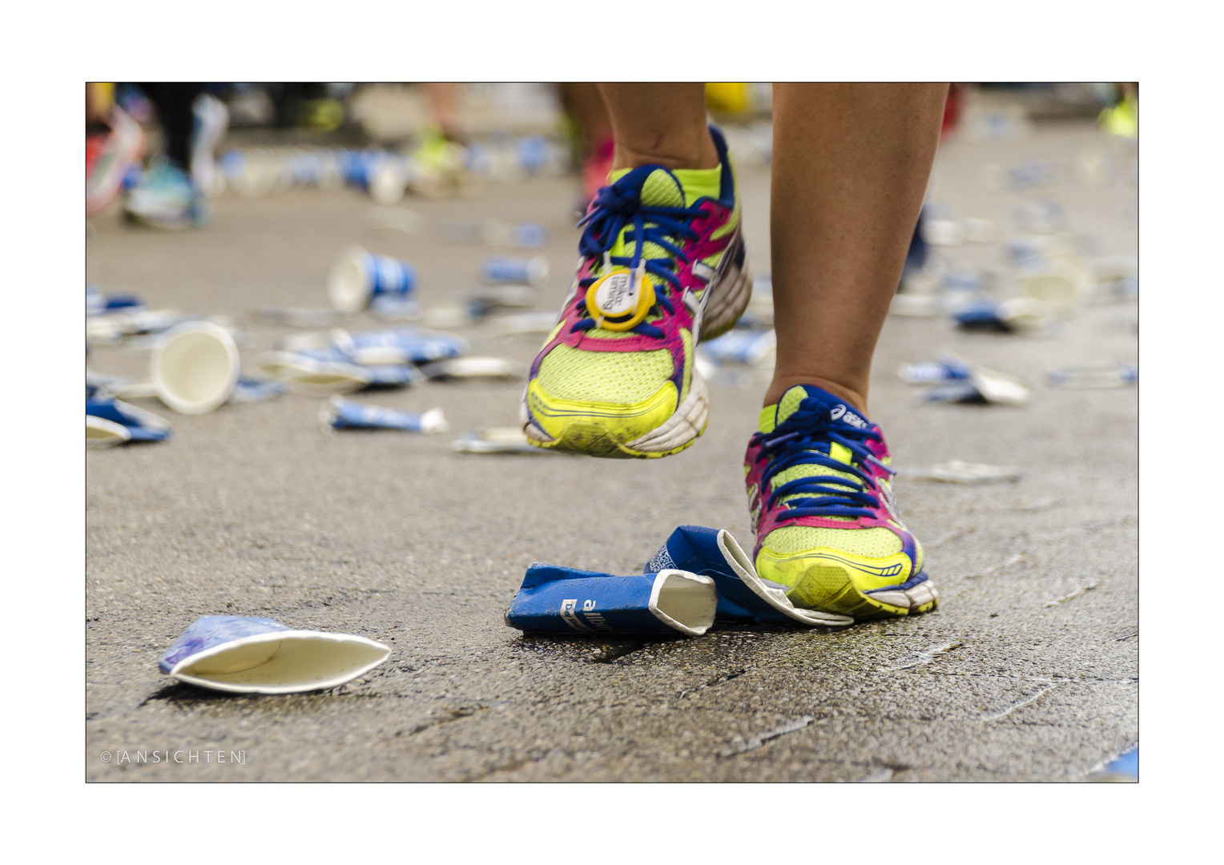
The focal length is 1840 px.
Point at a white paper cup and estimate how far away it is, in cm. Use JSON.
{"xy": [195, 368], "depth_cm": 156.0}
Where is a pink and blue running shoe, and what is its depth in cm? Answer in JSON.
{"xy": [640, 313], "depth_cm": 102.0}
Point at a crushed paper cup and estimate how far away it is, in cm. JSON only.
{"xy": [266, 657], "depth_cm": 89.3}
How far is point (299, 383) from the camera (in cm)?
165.9
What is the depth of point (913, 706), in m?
0.882
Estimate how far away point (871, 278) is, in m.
1.053
